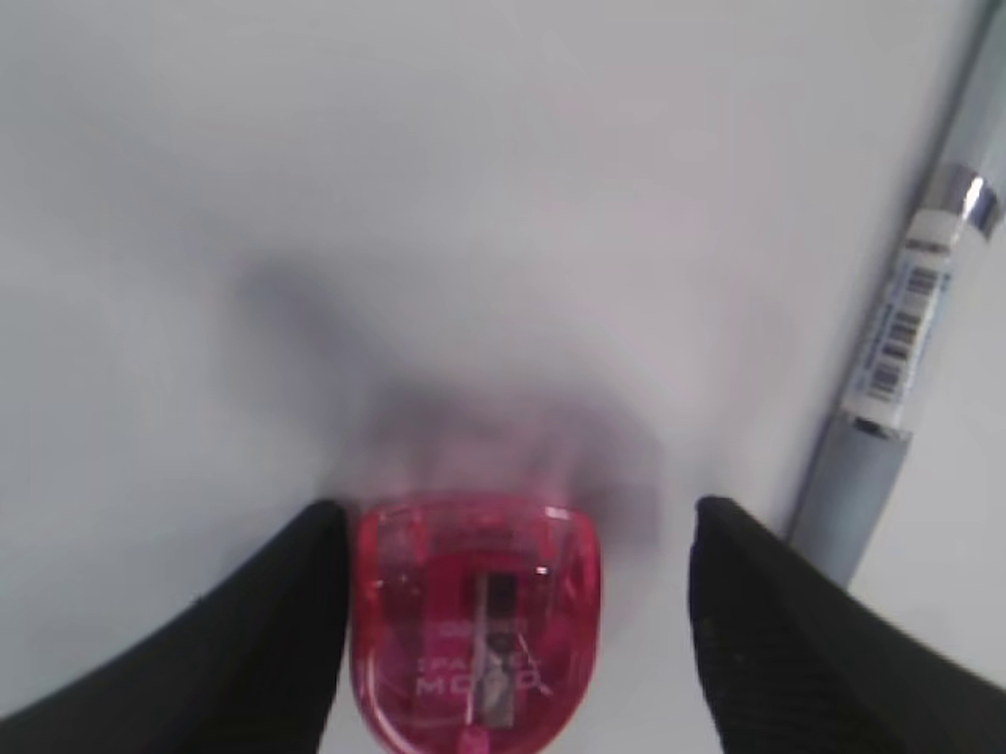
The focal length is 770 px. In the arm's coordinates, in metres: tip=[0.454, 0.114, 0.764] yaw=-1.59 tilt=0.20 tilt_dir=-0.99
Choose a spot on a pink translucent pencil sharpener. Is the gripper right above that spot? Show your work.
Pink translucent pencil sharpener: at (475, 619)
Spot straight below the gripper: (518, 555)
Error right in the image ≈ -0.008 m
Error up in the image ≈ -0.004 m
Image right, in the arm's axes = (cos(yaw), sin(yaw)) = (cos(-1.59), sin(-1.59)) = (-0.019, -1.000)
Image up, in the arm's axes = (-sin(yaw), cos(yaw)) = (1.000, -0.019)
Move = error right * image right + error up * image up = -0.008 * (-0.019, -1.000) + (-0.004) * (1.000, -0.019) = (-0.004, 0.008) m
Goal = tip + move = (0.454, 0.114) + (-0.004, 0.008) = (0.450, 0.122) m
Distance to move = sqrt((-0.004)^2 + 0.008^2) = 0.009 m
Lined up (within 0.02 m)? 0.009 < 0.02, so yes
